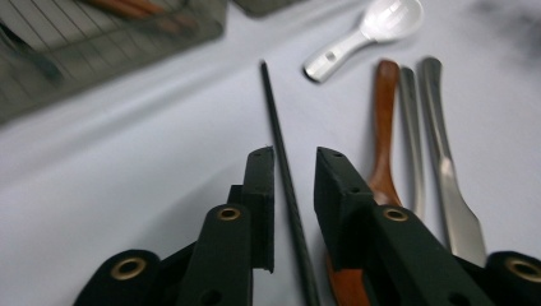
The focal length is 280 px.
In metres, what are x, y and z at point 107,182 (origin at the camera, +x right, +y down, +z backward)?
(-0.075, 0.014, -0.127)

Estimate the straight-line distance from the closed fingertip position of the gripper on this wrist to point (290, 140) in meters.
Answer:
0.049

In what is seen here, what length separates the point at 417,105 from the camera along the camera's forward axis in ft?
0.641

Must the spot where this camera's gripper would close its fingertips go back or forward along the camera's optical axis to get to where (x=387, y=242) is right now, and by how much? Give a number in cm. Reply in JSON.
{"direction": "back", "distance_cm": 5.2}

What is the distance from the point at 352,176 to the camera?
0.271 feet

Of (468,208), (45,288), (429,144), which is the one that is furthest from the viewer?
(429,144)

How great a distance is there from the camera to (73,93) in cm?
14.3

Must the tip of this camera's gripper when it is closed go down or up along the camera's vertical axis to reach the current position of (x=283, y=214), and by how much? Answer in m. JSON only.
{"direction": "down", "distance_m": 0.023}

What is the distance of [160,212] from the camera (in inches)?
4.92

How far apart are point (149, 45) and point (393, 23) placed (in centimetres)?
19.1

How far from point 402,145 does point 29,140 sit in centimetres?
20.1

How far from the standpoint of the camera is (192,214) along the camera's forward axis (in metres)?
0.127

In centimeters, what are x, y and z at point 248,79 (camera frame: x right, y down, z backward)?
(-1.4, -4.7, -17.9)

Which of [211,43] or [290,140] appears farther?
[211,43]

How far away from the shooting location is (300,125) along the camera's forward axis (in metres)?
0.168

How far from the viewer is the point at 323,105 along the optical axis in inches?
7.10

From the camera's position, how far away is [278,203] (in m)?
0.138

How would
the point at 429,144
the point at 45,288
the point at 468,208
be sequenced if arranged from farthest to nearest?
the point at 429,144
the point at 468,208
the point at 45,288

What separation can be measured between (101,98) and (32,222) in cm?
6.9

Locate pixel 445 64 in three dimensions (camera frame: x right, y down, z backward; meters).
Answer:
(0.150, -0.076, -0.235)

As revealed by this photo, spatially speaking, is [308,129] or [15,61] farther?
[308,129]

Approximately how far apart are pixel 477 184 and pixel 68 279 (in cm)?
21.9

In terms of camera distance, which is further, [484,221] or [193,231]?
[484,221]

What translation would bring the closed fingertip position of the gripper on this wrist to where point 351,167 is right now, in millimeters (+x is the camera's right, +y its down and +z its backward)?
(16, -3, 25)

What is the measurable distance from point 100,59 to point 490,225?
0.231 meters

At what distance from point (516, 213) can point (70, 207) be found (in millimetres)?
239

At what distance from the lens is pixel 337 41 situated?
19.9cm
